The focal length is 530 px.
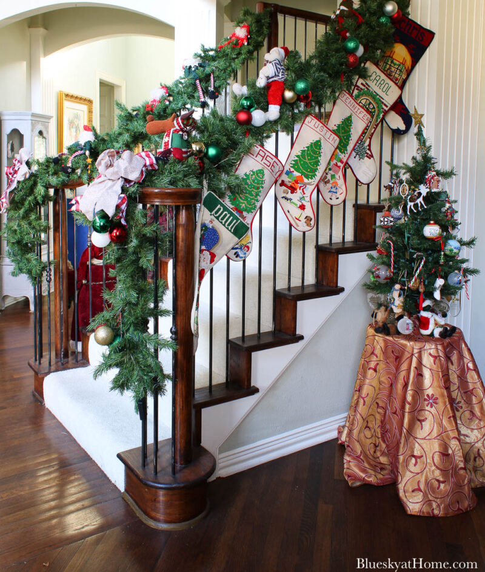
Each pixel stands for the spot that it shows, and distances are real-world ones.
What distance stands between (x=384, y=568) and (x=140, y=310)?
120cm

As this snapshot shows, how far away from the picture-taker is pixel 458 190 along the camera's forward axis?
2859mm

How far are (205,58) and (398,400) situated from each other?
1707 millimetres

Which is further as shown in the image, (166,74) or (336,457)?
(166,74)

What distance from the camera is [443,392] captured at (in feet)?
7.16

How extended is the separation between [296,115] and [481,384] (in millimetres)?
1419

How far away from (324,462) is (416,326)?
30.2 inches

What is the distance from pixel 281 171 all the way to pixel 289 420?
47.3 inches

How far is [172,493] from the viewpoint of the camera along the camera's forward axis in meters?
1.94

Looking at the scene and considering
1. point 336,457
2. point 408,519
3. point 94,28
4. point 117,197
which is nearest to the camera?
point 117,197

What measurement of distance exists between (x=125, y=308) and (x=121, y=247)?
212mm

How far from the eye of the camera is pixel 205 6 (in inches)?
170

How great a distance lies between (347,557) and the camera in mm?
1831

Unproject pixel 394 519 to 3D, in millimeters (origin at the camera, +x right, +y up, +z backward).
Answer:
(590, -905, -2061)

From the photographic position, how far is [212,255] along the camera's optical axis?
6.90ft

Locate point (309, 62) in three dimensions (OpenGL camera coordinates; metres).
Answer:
(0.28, 0.95, -2.25)

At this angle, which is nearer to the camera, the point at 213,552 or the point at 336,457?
the point at 213,552

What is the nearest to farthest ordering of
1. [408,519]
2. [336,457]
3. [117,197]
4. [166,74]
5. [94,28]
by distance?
[117,197], [408,519], [336,457], [94,28], [166,74]

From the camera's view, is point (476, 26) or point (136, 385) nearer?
point (136, 385)

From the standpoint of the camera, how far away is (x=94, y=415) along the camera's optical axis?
2.48 meters

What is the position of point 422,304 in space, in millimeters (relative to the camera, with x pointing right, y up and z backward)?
(792, -80, -2346)

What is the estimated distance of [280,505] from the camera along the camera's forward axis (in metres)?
2.14

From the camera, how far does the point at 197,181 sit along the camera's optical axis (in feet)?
6.22
